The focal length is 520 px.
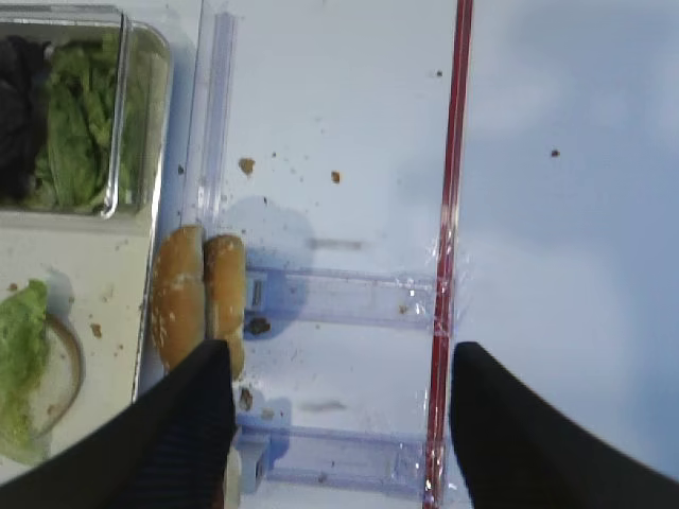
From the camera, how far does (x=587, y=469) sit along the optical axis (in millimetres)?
70

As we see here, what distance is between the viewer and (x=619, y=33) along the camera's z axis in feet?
1.164

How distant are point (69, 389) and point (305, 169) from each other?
0.213m

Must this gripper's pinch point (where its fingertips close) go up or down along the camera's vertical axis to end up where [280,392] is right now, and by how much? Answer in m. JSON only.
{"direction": "down", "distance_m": 0.071}

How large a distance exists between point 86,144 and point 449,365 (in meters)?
0.278

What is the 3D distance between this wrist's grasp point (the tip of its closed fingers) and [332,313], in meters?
0.233

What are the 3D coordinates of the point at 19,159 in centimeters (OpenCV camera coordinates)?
(-21.0, -5.1, 34.0)

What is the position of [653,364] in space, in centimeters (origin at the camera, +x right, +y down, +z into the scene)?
(20.1, 8.1, 33.8)

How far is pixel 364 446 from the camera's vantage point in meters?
0.344

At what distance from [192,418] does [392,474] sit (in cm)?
27.9

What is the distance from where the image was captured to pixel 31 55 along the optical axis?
35.2cm

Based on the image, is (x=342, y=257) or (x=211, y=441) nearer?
(x=211, y=441)

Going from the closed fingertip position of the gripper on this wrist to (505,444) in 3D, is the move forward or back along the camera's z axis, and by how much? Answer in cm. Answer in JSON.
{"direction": "back", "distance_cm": 2.8}

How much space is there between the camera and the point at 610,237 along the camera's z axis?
1.132ft

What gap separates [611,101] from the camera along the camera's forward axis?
35.2 centimetres

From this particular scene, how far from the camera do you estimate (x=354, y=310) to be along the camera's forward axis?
13.81 inches

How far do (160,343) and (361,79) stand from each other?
21.8cm

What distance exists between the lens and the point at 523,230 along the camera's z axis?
1.143ft

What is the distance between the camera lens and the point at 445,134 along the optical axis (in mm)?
356

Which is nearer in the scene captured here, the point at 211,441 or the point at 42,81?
the point at 211,441

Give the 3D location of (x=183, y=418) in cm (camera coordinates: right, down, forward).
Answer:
(-2.9, 3.2, 9.4)

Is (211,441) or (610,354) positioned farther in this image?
(610,354)

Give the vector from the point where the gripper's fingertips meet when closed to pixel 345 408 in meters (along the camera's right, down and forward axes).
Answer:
(0.002, 0.081, 0.227)

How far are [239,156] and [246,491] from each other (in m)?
0.214

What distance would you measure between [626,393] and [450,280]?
13.3 cm
